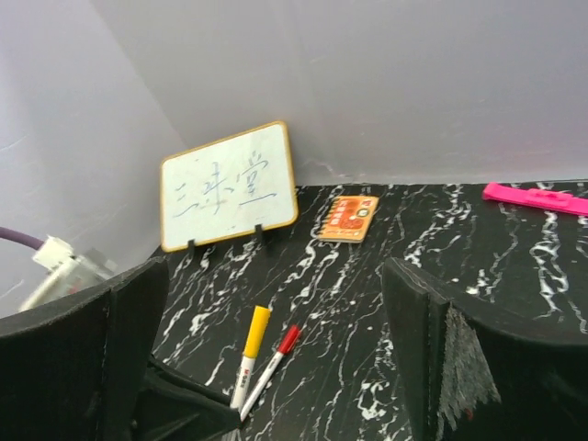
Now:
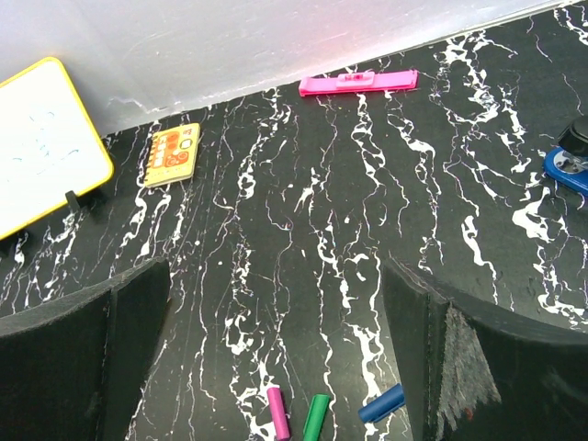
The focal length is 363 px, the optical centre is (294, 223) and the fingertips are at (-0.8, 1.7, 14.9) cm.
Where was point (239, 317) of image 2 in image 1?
[376, 385]
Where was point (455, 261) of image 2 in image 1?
out of view
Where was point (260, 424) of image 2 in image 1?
out of view
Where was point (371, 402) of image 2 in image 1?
out of view
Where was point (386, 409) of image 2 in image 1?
out of view
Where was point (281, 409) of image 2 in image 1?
out of view
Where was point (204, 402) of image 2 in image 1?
out of view
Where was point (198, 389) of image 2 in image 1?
[322, 435]
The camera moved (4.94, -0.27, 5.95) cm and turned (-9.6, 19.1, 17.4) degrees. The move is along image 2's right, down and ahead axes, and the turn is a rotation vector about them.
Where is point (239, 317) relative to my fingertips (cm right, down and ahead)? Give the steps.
In image 1: (376, 385)
Lens distortion: small
Corrected for the turn = (376, 385) rotated by (9.6, -19.1, -17.4) degrees = (286, 301)
Disparity in x = 286 - 239 = 47 px
Pixels from centre = 286 - 294 = -8 px
Depth = (focal length * move right - pixels from centre * move ahead) / disparity = (363 * 4.94 - (-8) * 5.95) / 47 = (1793.22 - (-47.6)) / 47 = 1840.82 / 47 = 39.2 cm
Right of the camera = (x - centre x) * depth / focal length = (239 - 294) * 39.2 / 363 = -5.9 cm
Down from the camera = (y - centre y) * depth / focal length = (317 - 223) * 39.2 / 363 = 10.2 cm
Offset = (right, down, depth) - fingertips = (-5.9, 10.2, 39.2) - (-0.8, 1.7, 14.9) = (-5.1, 8.5, 24.3) cm
If I closed now, would that point be between the fingertips? no
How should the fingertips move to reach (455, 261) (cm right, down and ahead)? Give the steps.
In image 1: out of view, so can't triangulate
Depth ≈ 33.6 cm
Right of the camera = (x - centre x) * depth / focal length = (455 - 294) * 33.6 / 363 = 14.9 cm
Down from the camera = (y - centre y) * depth / focal length = (261 - 223) * 33.6 / 363 = 3.5 cm
Offset = (right, down, depth) - fingertips = (14.9, 3.5, 33.6) - (-0.8, 1.7, 14.9) = (15.7, 1.8, 18.7) cm
If I closed now, would that point be between the fingertips? no
